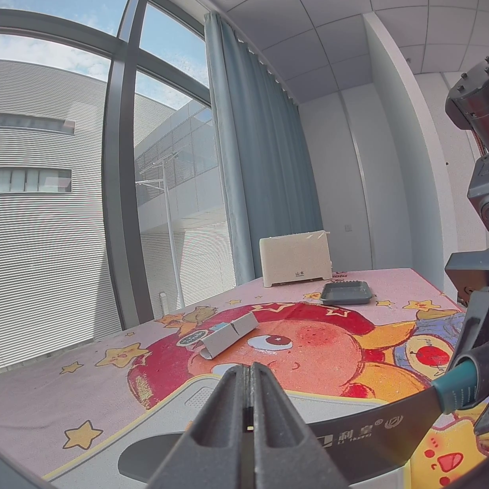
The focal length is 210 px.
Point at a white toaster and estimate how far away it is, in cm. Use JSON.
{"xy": [298, 257], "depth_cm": 63.6}
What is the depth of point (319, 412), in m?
0.130
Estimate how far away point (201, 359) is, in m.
0.248
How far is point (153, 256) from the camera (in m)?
0.875
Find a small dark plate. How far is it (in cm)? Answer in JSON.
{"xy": [337, 293], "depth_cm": 44.7}
